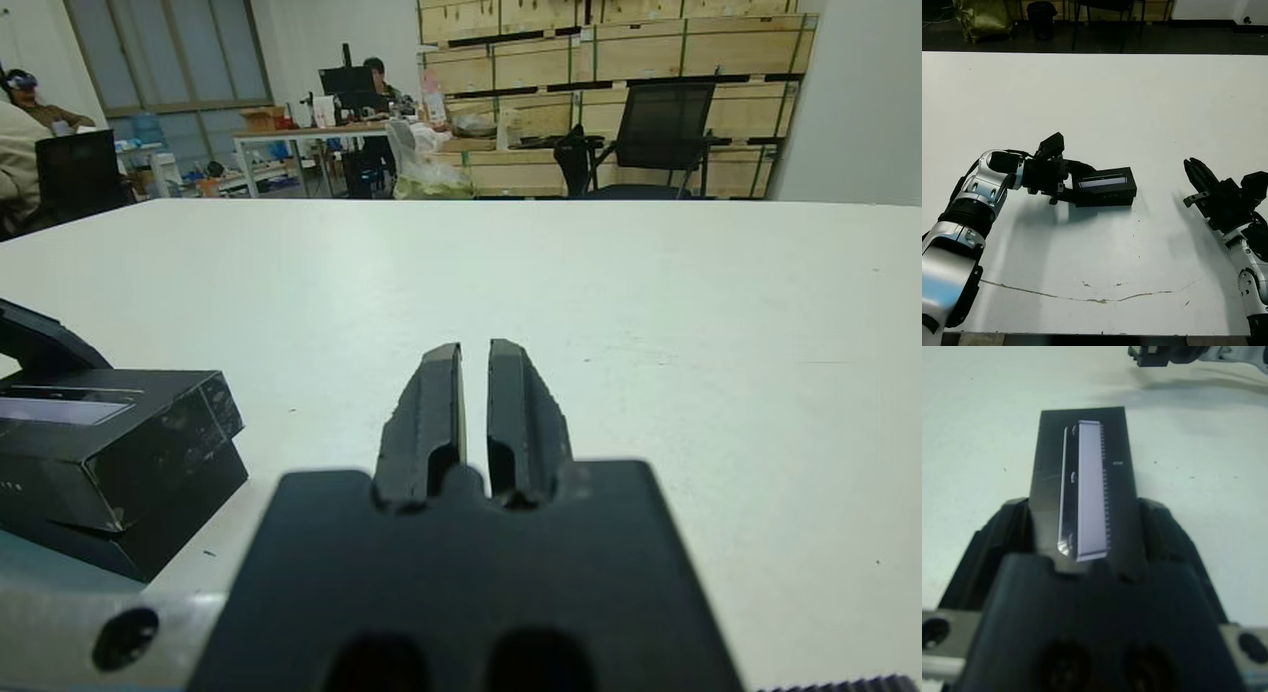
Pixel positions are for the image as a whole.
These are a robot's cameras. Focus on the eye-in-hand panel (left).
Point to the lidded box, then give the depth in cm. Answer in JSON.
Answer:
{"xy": [122, 461], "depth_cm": 12.2}

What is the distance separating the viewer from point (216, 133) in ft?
13.752

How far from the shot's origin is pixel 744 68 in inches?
78.71

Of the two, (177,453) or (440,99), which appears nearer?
(177,453)

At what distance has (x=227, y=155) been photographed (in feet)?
14.176

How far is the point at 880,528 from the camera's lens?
0.139 metres

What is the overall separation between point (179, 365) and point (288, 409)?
0.101 m

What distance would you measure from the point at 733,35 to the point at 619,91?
544mm

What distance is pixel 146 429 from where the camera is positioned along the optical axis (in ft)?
0.421

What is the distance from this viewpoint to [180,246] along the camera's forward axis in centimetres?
50.2

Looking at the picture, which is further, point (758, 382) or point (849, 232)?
point (849, 232)

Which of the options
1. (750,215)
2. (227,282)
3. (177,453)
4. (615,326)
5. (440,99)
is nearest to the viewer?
(177,453)

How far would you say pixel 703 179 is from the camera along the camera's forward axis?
2005 millimetres

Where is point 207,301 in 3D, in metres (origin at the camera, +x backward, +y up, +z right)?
(-0.348, 0.055, -0.219)

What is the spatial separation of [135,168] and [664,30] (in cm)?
358.8

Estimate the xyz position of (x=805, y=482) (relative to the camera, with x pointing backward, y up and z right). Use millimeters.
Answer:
(-158, -42, 123)

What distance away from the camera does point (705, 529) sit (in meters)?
0.144

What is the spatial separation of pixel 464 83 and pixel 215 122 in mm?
3072
